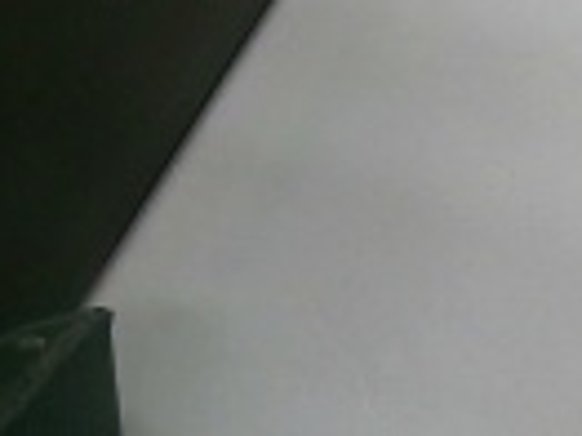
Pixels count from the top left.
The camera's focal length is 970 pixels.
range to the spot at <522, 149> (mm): 151
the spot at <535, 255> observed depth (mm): 141
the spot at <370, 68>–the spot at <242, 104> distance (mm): 22
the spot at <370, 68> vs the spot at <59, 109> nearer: spot at <59, 109>
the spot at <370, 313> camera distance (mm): 141
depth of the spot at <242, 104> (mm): 166
